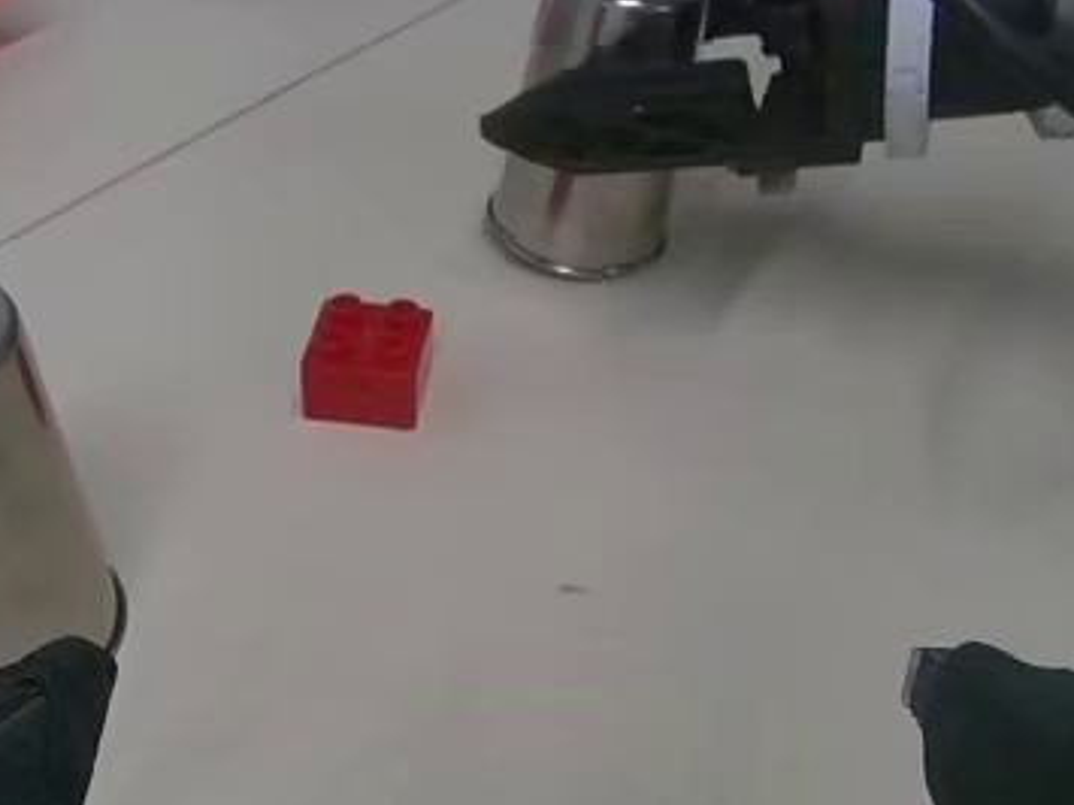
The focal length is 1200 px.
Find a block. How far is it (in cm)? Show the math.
Position in the image: (367, 358)
Opposite edges: (304, 355), (427, 368)
Size in pixels = sqrt((427 - 304)**2 + (368 - 355)**2) = 124 px
True size ~ 3.2 cm
Depth = focal length * true size / size in pixels = 1200 * 3.2 / 124 = 31.0 cm
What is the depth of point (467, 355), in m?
0.337
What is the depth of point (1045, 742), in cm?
7.8
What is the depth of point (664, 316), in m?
0.351
